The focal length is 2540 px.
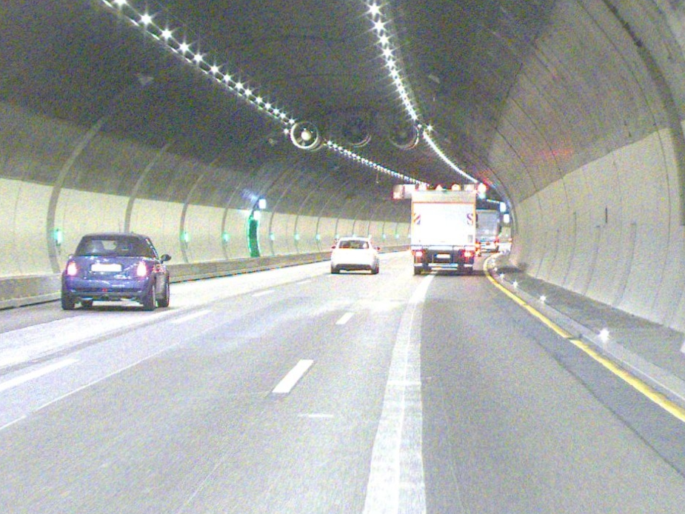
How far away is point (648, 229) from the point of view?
48247mm

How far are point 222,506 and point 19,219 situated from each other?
208 ft

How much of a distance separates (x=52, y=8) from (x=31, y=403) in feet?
130

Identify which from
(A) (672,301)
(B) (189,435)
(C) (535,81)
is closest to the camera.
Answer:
(B) (189,435)

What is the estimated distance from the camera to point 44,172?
258ft

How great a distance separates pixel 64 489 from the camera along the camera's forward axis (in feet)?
48.5

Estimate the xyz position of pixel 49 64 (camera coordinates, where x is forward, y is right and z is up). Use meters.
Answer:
(67.86, -7.77, 5.09)

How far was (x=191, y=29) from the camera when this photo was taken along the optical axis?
247 feet

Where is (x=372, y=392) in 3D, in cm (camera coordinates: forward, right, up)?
(2366, 27, -126)

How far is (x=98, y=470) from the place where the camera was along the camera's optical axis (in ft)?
52.9

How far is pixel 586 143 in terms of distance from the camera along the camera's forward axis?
206 feet

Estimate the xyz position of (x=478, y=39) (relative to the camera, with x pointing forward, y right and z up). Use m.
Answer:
(66.96, 3.59, 5.71)

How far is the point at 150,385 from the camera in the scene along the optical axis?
24181 mm

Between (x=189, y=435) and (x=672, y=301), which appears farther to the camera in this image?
(x=672, y=301)

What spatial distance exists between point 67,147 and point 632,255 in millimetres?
32067

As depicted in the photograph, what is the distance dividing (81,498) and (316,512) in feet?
4.89

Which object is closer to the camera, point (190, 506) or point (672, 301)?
point (190, 506)

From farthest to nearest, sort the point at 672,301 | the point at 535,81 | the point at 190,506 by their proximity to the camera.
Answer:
the point at 535,81
the point at 672,301
the point at 190,506

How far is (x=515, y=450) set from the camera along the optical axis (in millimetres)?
17610

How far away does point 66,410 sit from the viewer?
68.2 feet

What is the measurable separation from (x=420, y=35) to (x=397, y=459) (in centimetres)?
5849

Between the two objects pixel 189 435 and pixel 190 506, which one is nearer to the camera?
pixel 190 506

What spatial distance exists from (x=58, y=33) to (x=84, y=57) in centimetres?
632
